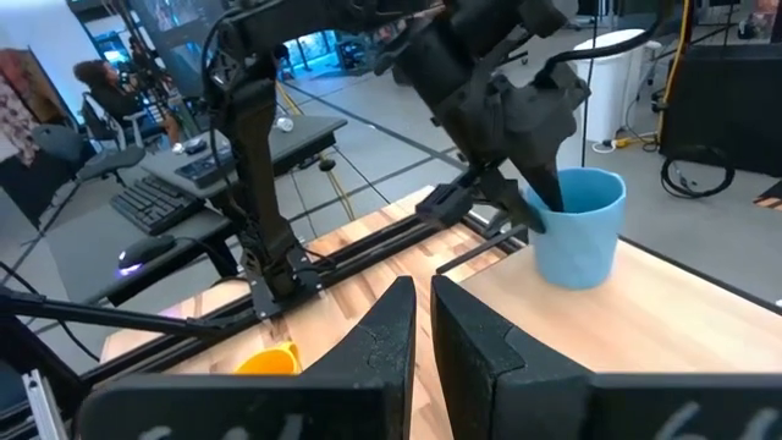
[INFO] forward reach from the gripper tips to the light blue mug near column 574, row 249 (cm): 25
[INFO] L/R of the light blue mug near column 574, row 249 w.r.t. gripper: right
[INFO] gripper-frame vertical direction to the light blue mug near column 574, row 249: down
